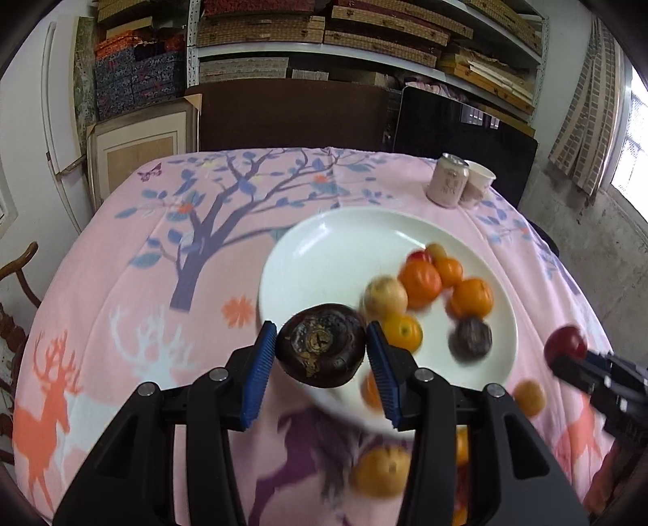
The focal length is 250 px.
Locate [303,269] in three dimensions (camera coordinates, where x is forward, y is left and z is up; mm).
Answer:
(244, 16, -2)

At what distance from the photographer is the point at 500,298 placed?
0.222 m

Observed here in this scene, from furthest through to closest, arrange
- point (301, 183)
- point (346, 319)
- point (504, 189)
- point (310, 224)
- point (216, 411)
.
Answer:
point (504, 189), point (301, 183), point (310, 224), point (346, 319), point (216, 411)

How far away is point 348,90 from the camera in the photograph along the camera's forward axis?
87.2 centimetres

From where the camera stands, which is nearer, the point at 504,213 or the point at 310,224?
the point at 310,224

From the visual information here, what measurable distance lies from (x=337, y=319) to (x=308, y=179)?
1.117 ft

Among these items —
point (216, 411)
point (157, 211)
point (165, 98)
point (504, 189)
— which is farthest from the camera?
point (504, 189)

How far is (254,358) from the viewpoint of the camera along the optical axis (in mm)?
90

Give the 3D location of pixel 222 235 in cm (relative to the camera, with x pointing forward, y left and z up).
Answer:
(28.8, 11.9, 3.9)

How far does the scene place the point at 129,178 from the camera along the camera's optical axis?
15.31 inches

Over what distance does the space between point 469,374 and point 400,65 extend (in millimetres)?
1216

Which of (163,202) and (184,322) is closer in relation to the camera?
(184,322)

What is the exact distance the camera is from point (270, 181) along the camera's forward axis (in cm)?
39.5

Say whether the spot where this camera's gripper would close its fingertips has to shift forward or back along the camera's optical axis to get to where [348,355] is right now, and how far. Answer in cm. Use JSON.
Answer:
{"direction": "back", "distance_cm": 2.2}

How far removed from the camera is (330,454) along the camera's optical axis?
0.465ft

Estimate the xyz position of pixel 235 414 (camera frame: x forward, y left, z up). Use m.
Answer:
(0.063, 0.026, -0.045)

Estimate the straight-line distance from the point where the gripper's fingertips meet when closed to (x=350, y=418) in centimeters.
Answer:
6.1

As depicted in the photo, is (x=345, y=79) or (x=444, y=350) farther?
(x=345, y=79)

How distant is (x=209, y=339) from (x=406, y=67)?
1261mm

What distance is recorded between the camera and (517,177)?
42.50 inches

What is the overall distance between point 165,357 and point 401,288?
8.37 inches

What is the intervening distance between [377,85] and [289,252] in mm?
1092

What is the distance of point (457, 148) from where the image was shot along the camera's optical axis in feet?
3.226

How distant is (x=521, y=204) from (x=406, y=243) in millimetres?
1584

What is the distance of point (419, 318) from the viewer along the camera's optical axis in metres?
0.226

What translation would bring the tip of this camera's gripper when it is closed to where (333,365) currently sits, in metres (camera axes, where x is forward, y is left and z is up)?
(-0.025, -0.006, -0.009)

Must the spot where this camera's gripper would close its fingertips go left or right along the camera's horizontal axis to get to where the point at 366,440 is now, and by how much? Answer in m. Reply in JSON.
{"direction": "right", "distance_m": 0.035}
